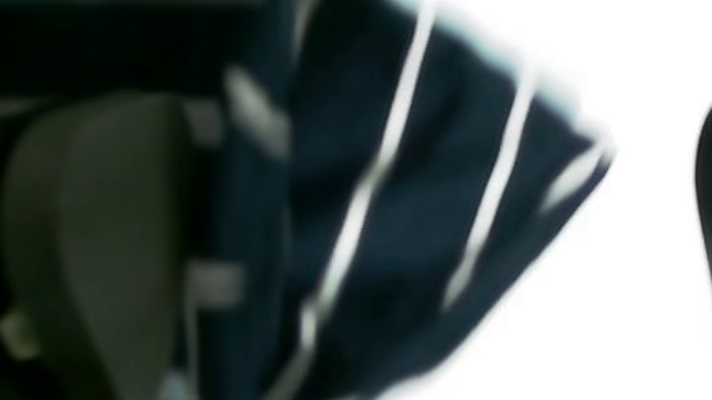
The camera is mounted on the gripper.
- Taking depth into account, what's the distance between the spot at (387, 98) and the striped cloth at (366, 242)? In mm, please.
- Straight line: 34 mm.
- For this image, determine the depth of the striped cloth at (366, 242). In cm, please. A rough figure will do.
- It's roughly 18 cm from the lens.
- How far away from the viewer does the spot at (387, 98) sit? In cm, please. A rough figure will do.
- Somewhere near 17 cm.
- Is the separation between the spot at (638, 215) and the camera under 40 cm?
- Yes
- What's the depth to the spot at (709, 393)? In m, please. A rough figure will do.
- It's about 0.28 m away.
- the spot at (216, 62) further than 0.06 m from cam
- Yes
